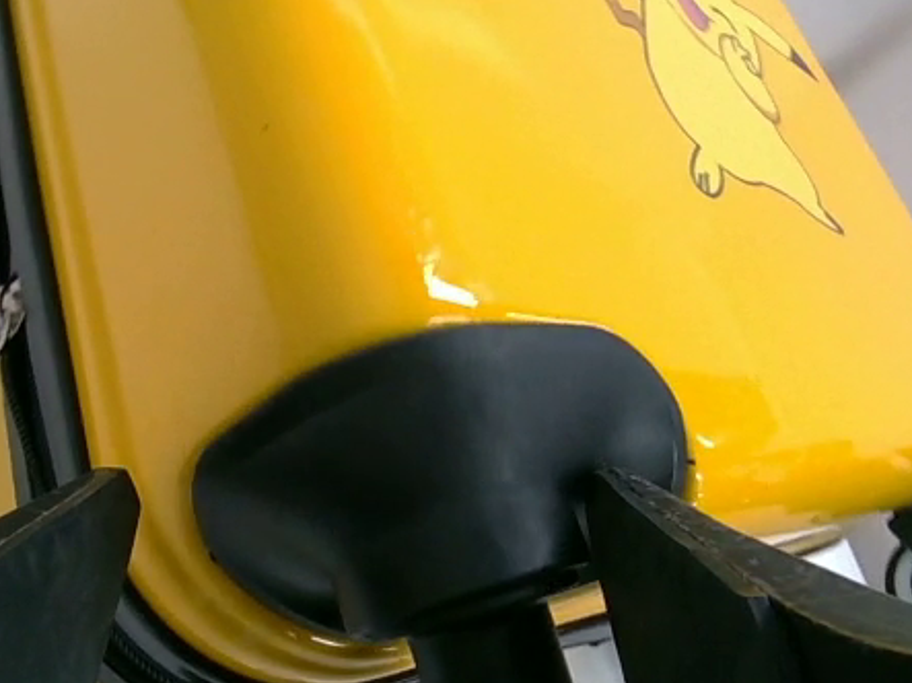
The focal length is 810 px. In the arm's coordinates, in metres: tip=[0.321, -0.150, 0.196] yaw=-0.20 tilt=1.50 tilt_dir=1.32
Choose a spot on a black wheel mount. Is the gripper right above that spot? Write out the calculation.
Black wheel mount: at (435, 465)
Where the gripper would land: (355, 480)
Error right in the picture ≈ 0.000 m
Error up in the picture ≈ -0.008 m
Picture right, in the arm's axes = (cos(yaw), sin(yaw)) = (cos(-0.20), sin(-0.20)) = (0.980, -0.199)
Picture up, in the arm's axes = (-sin(yaw), cos(yaw)) = (0.199, 0.980)
Move = error right · picture right + error up · picture up = 0.000 · (0.980, -0.199) + (-0.008) · (0.199, 0.980) = (-0.002, -0.008) m
New position = tip + move = (0.321, -0.150) + (-0.002, -0.008) = (0.319, -0.158) m
Distance to move = √((-0.002)² + (-0.008)²) = 0.008 m
Lined up (within 0.02 m)? 0.008 < 0.02, so yes
